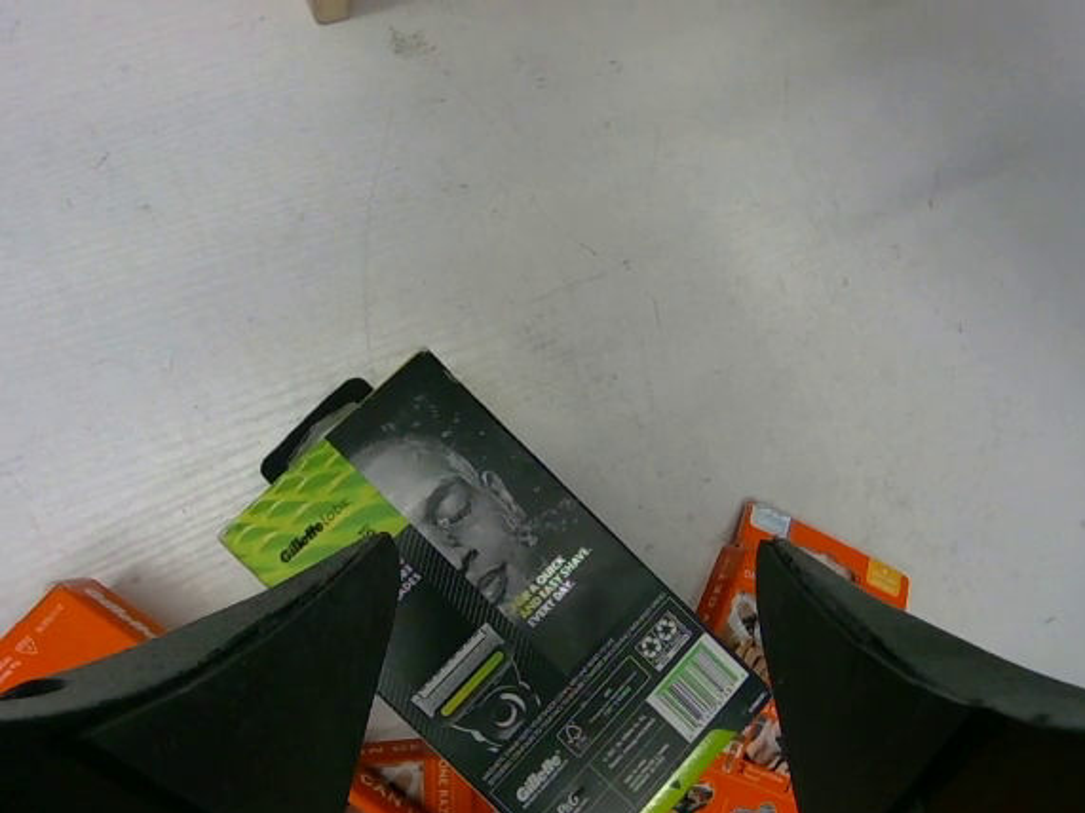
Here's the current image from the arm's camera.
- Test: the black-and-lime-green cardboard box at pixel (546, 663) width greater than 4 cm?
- Yes
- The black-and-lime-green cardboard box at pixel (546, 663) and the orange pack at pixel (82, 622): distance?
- 15.4 cm
